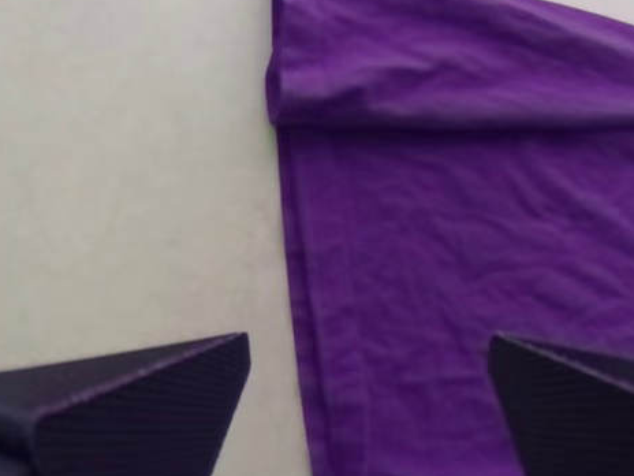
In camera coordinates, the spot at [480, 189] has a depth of 0.253 m.
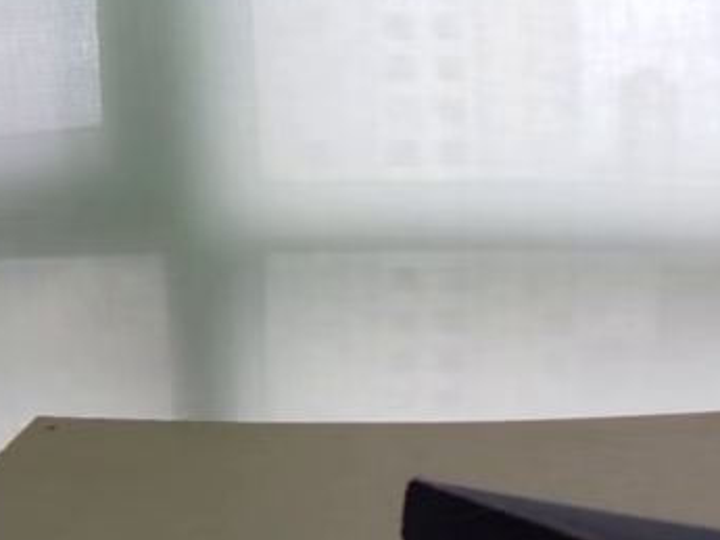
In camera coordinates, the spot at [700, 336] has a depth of 0.659 m.
